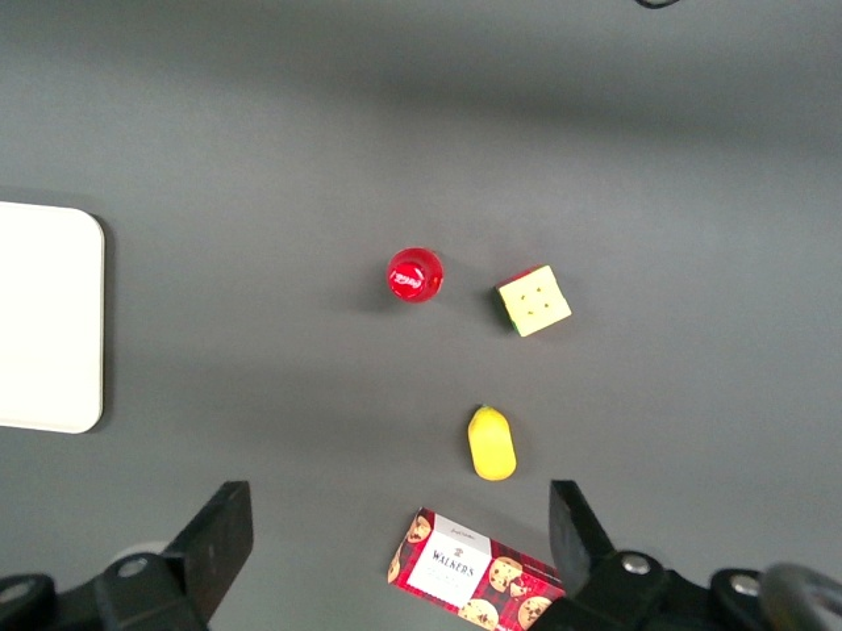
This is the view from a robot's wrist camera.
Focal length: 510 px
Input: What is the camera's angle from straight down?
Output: approximately 7°
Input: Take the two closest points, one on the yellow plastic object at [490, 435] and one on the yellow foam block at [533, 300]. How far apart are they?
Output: approximately 8.4 centimeters
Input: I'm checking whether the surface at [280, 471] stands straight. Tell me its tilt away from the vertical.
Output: approximately 90°
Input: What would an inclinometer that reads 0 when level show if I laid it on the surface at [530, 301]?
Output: approximately 2°
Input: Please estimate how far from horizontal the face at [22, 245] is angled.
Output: approximately 1°
